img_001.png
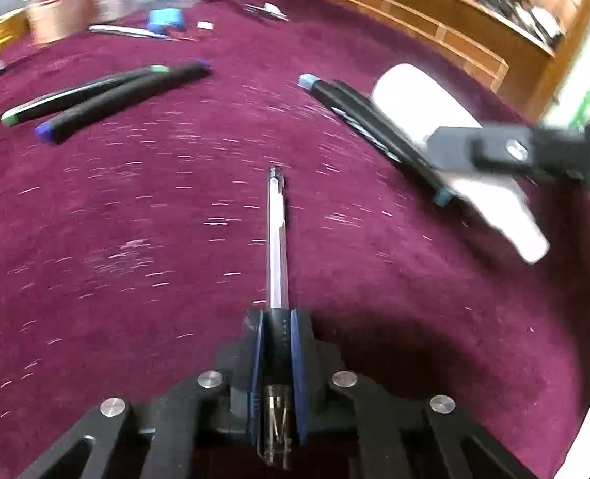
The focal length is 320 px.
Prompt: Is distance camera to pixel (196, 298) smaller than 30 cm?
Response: Yes.

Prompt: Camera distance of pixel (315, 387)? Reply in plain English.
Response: Pixel (315, 387) sits about 7.9 cm away.

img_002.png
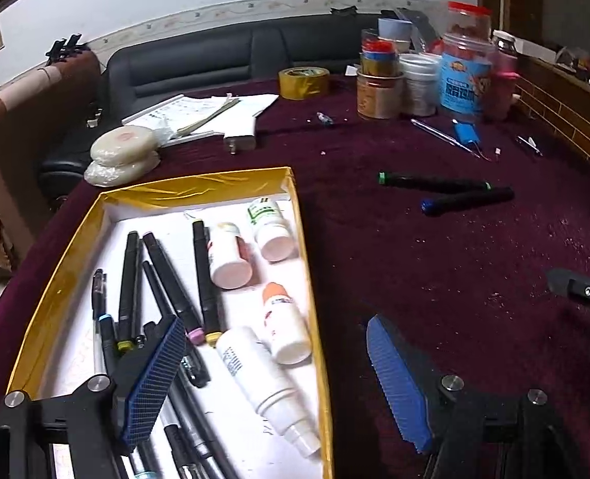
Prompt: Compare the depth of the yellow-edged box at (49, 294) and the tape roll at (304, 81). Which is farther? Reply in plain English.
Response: That's the tape roll.

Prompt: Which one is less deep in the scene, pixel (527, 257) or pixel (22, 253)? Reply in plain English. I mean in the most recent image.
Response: pixel (527, 257)

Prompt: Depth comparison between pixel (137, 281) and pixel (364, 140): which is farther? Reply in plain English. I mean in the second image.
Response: I'd go with pixel (364, 140).

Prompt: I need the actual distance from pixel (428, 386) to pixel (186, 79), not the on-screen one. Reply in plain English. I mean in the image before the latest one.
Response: Straight line: 27.0 cm.

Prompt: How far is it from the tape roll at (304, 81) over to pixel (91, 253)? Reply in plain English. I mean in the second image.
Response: roughly 50.6 cm

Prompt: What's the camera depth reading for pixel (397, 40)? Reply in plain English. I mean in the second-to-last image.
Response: 27.3 cm.

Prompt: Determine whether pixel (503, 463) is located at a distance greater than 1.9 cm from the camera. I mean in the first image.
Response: Yes.

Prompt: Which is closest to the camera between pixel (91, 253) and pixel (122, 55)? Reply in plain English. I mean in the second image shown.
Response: Closer: pixel (91, 253)

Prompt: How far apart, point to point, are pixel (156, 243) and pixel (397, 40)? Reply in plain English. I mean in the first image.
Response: Straight line: 30.2 cm.

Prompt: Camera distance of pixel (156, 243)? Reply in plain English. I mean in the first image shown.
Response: About 14.8 cm from the camera.

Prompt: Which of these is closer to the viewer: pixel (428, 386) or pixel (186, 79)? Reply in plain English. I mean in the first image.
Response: Should be pixel (428, 386).

